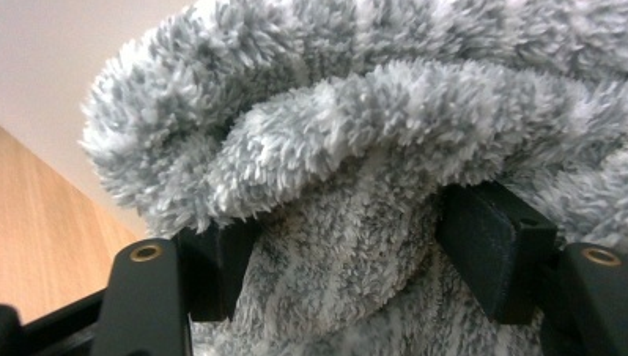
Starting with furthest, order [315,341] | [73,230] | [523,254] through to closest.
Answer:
[73,230], [315,341], [523,254]

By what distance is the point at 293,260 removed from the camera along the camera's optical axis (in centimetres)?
8.4

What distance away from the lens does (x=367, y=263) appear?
0.266 ft

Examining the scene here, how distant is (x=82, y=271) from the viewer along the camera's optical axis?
168 mm

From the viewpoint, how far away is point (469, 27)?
0.07 metres

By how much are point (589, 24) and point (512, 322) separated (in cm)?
6.1

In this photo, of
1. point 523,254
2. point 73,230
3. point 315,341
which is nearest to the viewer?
point 523,254

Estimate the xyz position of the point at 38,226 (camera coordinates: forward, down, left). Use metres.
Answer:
(0.190, 0.027, 0.154)

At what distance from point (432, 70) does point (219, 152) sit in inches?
1.82

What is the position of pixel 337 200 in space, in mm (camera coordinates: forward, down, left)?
(76, 5, -5)

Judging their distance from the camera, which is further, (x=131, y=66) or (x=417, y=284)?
(x=417, y=284)

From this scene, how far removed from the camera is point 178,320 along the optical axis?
52 millimetres

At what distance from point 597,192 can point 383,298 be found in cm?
5.2

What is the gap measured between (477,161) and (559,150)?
18 millimetres

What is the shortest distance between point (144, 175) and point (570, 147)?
0.295 feet

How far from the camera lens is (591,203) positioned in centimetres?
7.1

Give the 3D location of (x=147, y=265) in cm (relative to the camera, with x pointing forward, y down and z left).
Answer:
(6.3, 1.6, 3.1)

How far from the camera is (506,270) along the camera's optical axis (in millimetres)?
67

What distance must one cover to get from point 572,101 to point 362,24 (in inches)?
1.81

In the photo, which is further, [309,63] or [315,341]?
[315,341]

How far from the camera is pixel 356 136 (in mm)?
65

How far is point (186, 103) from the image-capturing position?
6.6 centimetres

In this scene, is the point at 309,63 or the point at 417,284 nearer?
the point at 309,63
